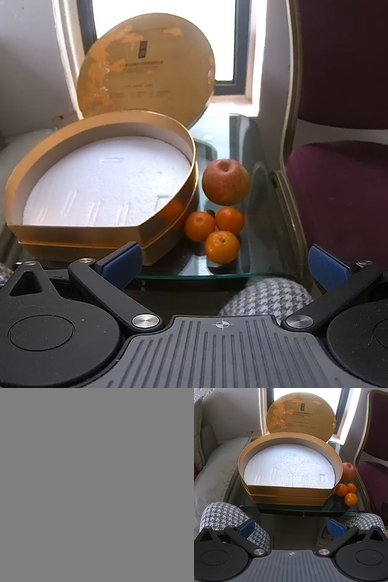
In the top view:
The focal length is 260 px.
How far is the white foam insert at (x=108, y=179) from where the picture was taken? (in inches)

19.4 inches.

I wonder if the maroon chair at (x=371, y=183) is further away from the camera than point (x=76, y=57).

Nope.

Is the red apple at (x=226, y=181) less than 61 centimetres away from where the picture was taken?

Yep.

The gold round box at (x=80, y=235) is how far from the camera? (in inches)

12.5 inches.

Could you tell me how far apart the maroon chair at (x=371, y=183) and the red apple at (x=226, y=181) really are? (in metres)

0.319 metres.

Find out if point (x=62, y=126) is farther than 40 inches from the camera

Nope.

